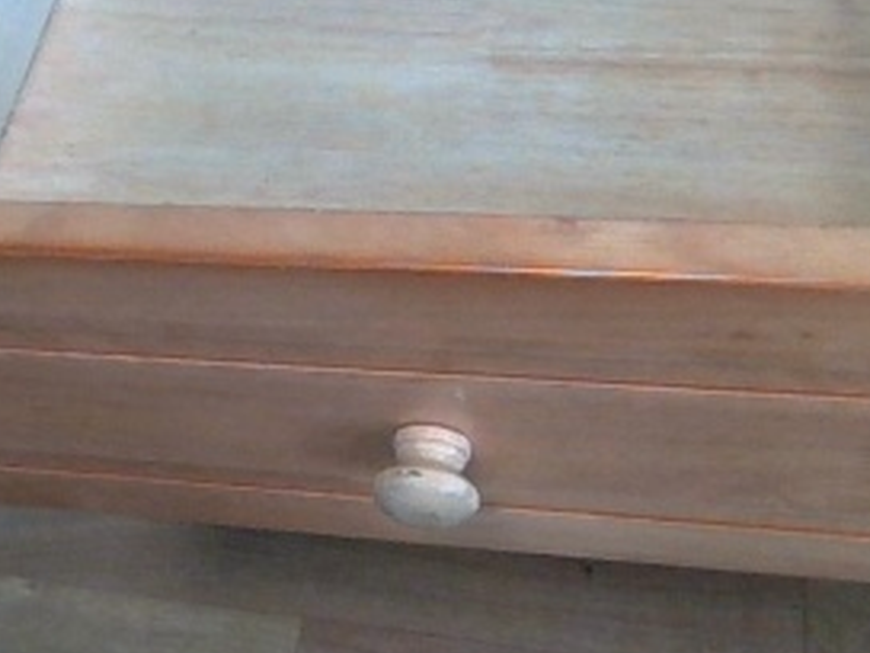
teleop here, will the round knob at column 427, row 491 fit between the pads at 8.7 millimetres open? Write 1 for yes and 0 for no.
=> 0
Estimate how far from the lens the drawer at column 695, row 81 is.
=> Roughly 0.388 metres from the viewpoint.
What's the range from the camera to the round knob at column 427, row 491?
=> It's 0.290 metres away.
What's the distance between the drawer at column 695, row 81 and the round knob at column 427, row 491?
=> Looks like 0.174 metres.
